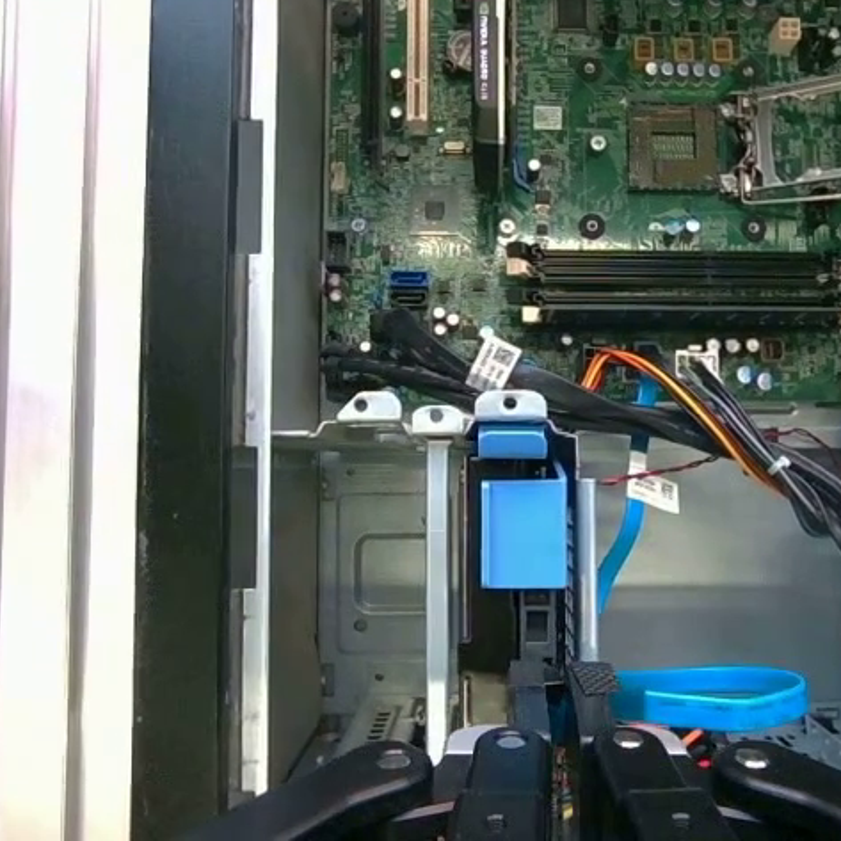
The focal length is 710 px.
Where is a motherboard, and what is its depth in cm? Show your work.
Position in the image: (537, 146)
Edge pixels: (328, 196), (838, 196)
Apparent size = 838 − 328 = 510 px
Real size ≈ 22.9 cm
Distance from the camera = focal length × real size / apparent size = 710 × 22.9 / 510 = 31.9 cm
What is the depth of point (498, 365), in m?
0.247
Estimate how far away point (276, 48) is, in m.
0.168
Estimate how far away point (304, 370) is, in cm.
27.9
